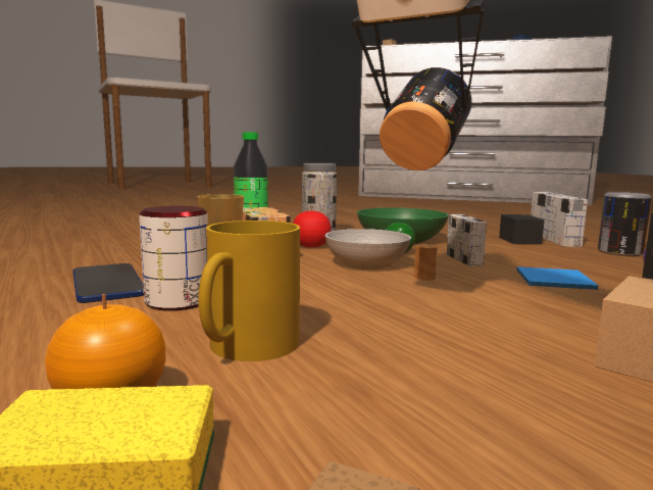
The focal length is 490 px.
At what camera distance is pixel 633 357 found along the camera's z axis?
0.395 metres

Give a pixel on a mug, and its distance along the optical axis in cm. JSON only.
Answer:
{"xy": [251, 289], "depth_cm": 40.3}

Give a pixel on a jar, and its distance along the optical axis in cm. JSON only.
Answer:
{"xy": [424, 119], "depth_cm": 45.7}

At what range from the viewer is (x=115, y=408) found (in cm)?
27.2

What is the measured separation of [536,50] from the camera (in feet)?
5.432

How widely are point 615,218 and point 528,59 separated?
100.5 cm

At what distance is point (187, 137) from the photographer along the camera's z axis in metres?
2.549

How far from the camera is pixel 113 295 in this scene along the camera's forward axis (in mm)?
576

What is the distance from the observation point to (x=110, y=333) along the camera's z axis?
0.310 m

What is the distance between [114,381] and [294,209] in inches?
46.93

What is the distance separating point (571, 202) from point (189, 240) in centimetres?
75.2

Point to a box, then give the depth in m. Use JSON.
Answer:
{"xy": [466, 239], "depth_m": 0.782}

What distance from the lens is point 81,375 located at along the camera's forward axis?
0.982 feet

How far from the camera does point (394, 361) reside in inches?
16.52

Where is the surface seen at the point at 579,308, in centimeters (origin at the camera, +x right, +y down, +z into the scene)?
(29.8, 7.5, 57.3)

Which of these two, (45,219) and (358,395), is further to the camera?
(45,219)

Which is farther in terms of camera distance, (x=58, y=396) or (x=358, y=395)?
(x=358, y=395)

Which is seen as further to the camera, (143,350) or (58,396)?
(143,350)

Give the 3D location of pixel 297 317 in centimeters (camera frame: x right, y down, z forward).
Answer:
(-2.6, 6.6, 44.0)

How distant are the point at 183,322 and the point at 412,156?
0.955 feet
